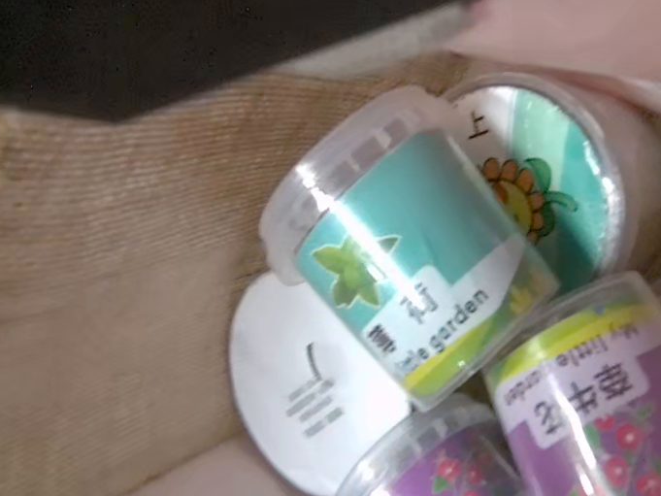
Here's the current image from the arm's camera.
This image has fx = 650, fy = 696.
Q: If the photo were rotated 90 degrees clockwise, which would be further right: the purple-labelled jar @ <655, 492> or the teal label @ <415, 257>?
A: the teal label
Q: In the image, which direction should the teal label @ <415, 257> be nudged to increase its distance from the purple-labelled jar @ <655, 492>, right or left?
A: left
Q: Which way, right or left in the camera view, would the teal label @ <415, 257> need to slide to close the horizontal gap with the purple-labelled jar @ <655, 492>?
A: right
